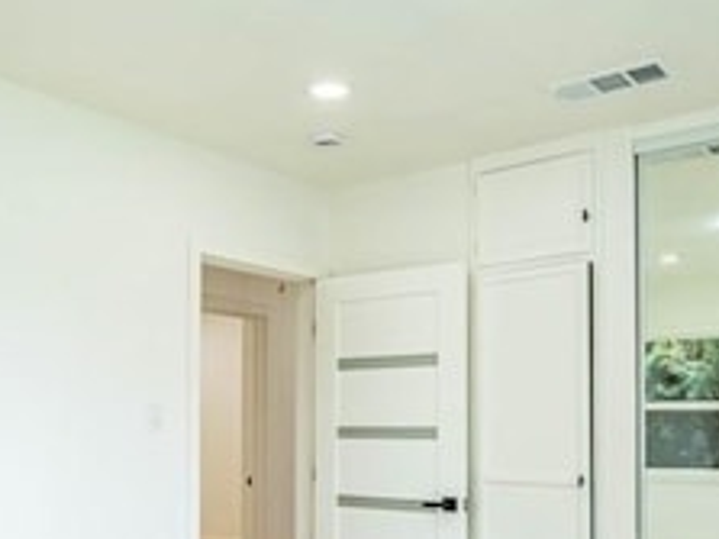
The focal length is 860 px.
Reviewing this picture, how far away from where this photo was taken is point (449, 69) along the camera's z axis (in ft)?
11.6

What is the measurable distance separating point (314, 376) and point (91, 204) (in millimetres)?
1681

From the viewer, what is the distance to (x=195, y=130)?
4.17 metres

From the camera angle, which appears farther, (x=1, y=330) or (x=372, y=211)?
(x=372, y=211)

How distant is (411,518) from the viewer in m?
4.41

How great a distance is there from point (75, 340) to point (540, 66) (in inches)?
85.5

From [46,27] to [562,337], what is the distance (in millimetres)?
2582

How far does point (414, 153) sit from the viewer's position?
4.55 meters

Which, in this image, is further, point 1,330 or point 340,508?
point 340,508

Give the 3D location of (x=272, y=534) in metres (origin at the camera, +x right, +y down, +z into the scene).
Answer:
(-0.67, 2.02, 6.28)

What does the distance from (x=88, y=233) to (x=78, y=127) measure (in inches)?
17.7

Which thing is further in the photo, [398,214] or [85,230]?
[398,214]

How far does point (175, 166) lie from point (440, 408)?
1771mm

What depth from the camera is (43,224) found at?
3610 millimetres

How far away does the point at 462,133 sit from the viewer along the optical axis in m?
4.28

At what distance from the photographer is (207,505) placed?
29.9ft

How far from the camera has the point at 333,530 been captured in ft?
15.3

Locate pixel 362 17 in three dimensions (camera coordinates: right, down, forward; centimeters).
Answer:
(0, -81, 309)

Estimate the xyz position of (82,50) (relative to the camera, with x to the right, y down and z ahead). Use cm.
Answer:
(-102, -77, 332)

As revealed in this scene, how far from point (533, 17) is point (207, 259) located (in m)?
2.01

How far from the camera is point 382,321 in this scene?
470 centimetres
